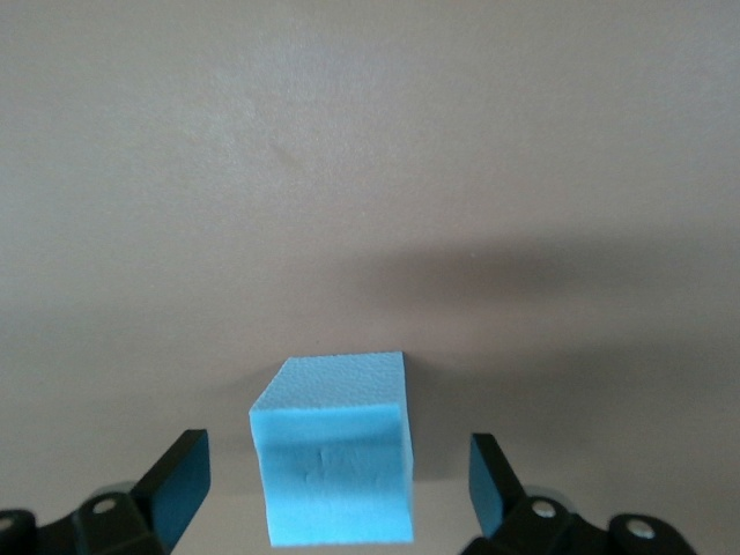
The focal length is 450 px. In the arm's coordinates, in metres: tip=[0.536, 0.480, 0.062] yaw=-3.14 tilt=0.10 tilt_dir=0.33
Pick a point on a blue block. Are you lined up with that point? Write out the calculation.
Blue block: at (330, 419)
Where the gripper would land: (343, 442)
Error right in the picture ≈ -0.005 m
Error up in the picture ≈ 0.009 m
Picture right, in the arm's axes = (cos(yaw), sin(yaw)) = (cos(-3.14), sin(-3.14)) = (-1.000, -0.002)
Picture up, in the arm's axes = (-sin(yaw), cos(yaw)) = (0.002, -1.000)
Move = error right × picture right + error up × picture up = -0.005 × (-1.000, -0.002) + 0.009 × (0.002, -1.000) = (0.005, -0.009) m
New position = tip + move = (0.536, 0.480) + (0.005, -0.009) = (0.541, 0.471) m
Distance to move = √(0.005² + (-0.009)²) = 0.010 m
Lined up (within 0.02 m)? 0.010 < 0.02, so yes
